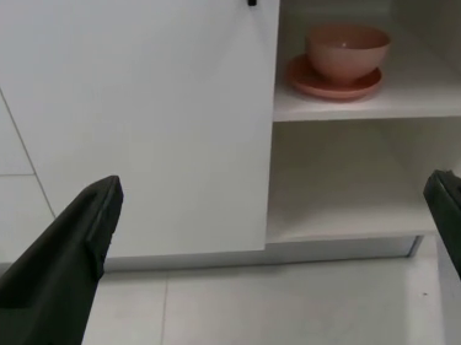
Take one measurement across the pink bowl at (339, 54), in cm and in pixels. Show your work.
True size ≈ 12.4 cm
Opposite edges: (307, 54), (385, 54)
Apparent size = 385 − 307 = 78 px
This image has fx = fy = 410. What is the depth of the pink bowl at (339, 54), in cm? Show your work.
Distance from the camera = focal length × true size / apparent size = 410 × 12.4 / 78 = 65.2 cm
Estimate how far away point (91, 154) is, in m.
0.630
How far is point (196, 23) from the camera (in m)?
0.517
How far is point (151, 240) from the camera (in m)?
0.756
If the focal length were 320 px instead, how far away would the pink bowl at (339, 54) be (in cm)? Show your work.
Distance from the camera = focal length × true size / apparent size = 320 × 12.4 / 78 = 50.9 cm
